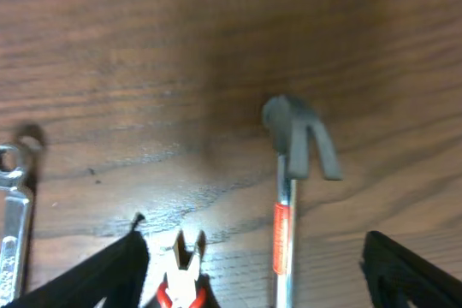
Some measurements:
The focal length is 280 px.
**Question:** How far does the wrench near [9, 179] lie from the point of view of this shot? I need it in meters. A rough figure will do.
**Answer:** 0.14

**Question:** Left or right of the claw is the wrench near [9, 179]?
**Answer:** left

